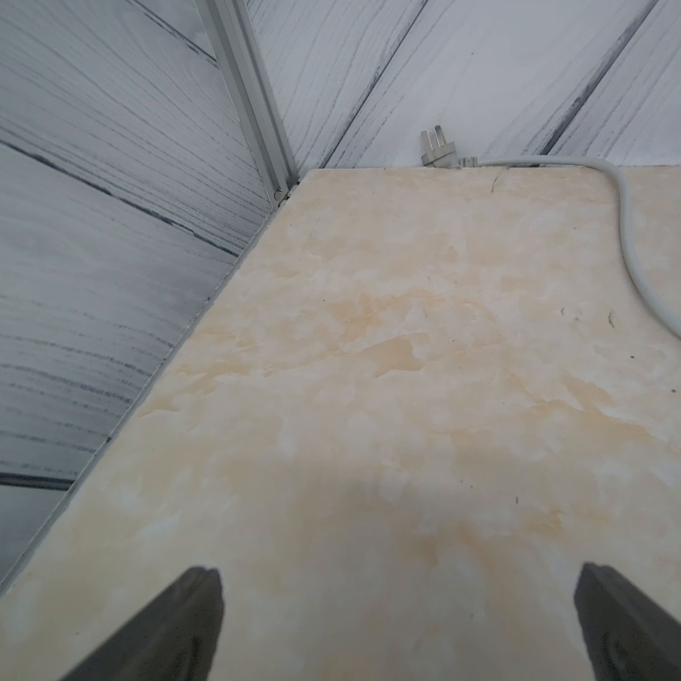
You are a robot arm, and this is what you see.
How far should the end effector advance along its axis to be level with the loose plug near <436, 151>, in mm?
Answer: 333 millimeters.
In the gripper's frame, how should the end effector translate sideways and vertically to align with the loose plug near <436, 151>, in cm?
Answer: Shift 5.4 centimeters right and 8.1 centimeters up.
